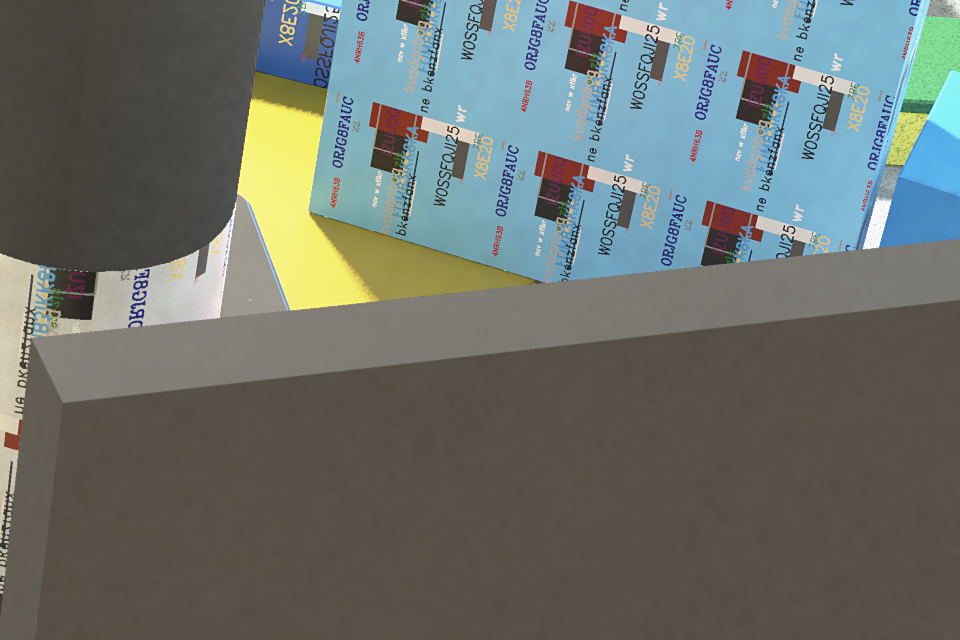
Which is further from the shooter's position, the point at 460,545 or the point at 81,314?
the point at 81,314

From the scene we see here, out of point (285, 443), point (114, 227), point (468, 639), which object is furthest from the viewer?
point (114, 227)

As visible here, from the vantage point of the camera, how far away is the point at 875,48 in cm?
118.1

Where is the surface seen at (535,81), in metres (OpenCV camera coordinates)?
(0.019, -0.081, 1.224)

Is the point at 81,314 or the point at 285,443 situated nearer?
the point at 285,443

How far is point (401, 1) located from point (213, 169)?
0.892 feet

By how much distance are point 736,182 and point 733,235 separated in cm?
2.1

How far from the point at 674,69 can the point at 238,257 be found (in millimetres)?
164

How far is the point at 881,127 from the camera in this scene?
1.195 m

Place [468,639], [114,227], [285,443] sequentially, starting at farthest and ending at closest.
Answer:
[114,227] > [468,639] > [285,443]

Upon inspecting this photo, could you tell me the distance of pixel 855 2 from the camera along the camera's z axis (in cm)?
117.4

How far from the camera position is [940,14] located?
1474 millimetres

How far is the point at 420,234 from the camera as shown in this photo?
4.166ft

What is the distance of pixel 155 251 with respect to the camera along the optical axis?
963mm

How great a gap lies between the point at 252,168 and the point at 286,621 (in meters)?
0.603

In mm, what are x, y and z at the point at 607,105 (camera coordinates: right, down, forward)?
(43, -73, 1221)

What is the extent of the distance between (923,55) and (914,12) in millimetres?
213

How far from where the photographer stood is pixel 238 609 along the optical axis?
2.291ft

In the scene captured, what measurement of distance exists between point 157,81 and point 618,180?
1.094ft

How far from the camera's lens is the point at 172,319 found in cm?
98.3

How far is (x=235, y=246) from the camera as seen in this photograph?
1.240 metres

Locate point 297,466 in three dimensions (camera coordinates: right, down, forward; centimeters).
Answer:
(-3.5, 2.8, 68.2)
